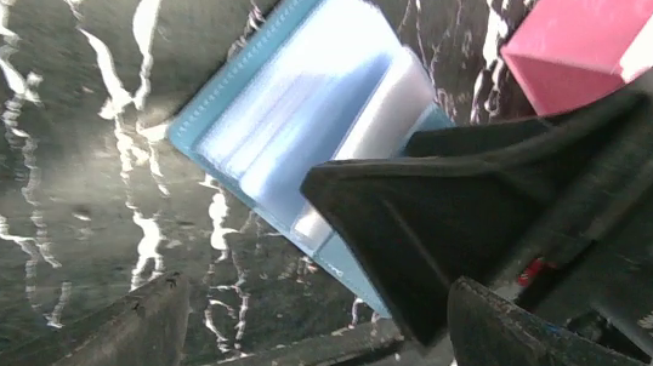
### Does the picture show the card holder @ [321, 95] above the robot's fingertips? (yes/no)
yes

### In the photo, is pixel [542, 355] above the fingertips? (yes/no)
no

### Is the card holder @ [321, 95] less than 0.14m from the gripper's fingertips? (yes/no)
yes

